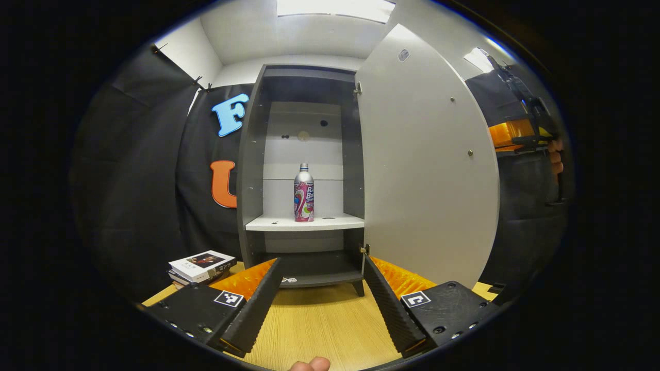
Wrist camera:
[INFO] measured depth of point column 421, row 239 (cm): 26.2
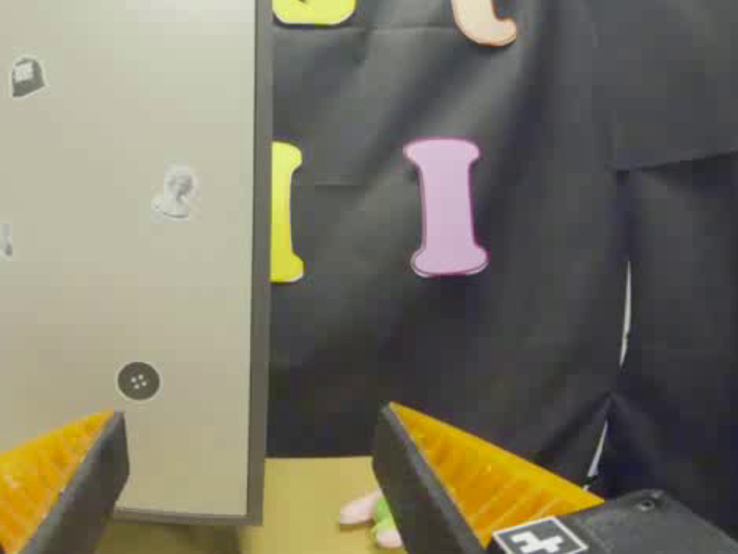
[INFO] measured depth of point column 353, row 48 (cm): 104.8
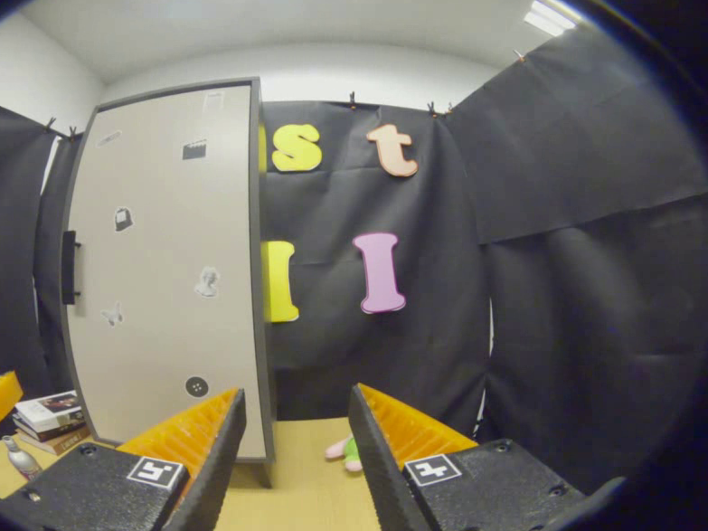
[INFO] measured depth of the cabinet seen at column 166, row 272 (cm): 39.2
